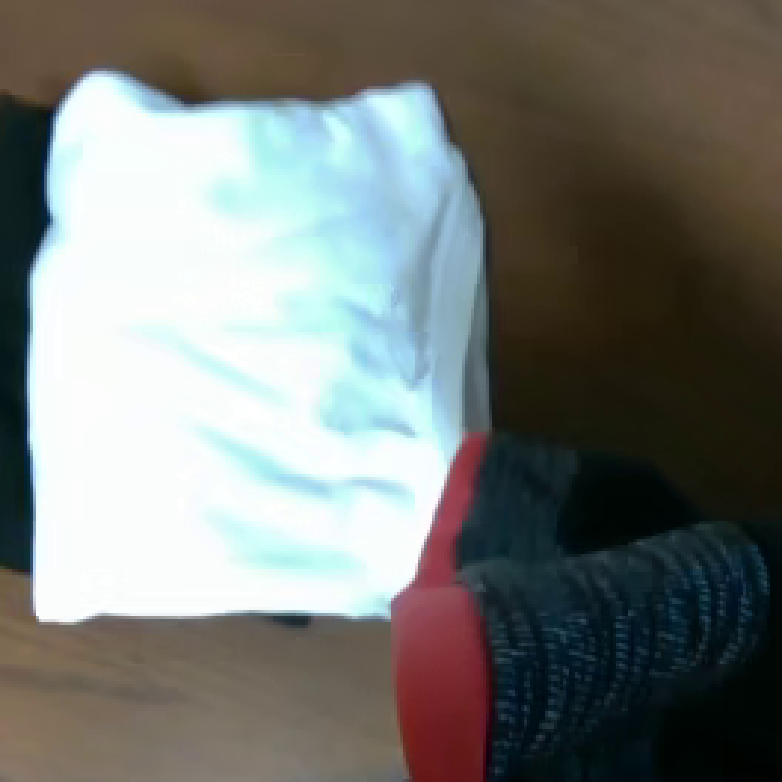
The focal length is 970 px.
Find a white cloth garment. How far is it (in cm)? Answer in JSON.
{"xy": [262, 336], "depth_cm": 38.0}
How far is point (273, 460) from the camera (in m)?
0.37
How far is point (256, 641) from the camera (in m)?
0.43
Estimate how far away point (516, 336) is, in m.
0.47
